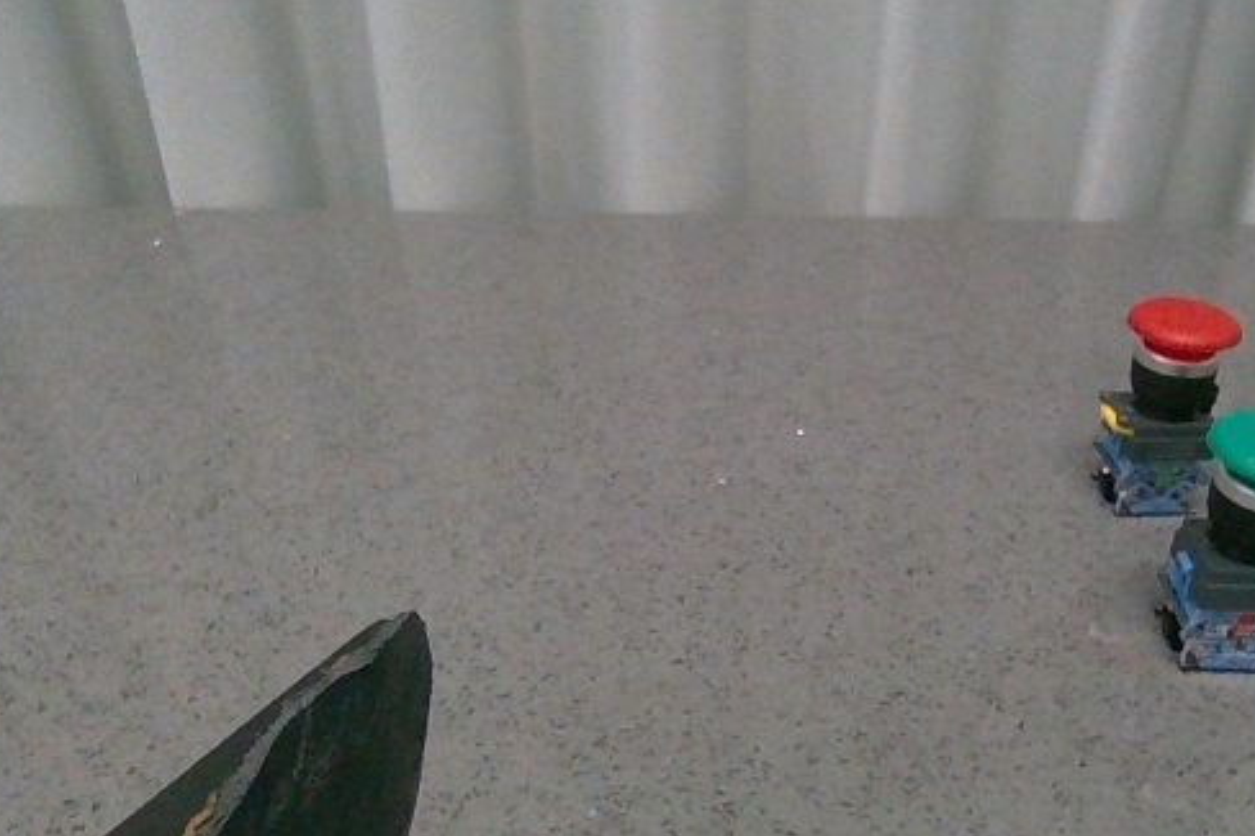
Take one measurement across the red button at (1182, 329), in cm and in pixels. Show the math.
True size ~ 3.6 cm
Endpoints: (1135, 329), (1240, 329)
Size in pixels = 1240 - 1135 = 105 px
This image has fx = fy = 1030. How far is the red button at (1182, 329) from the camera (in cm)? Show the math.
Distance = focal length * true size / size in pixels = 1030 * 3.6 / 105 = 35.3 cm
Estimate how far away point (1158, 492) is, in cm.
37.9
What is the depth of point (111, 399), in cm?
45.8
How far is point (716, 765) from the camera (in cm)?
27.7
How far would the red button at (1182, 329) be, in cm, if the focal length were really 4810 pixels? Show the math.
Distance = focal length * true size / size in pixels = 4810 * 3.6 / 105 = 164.9 cm
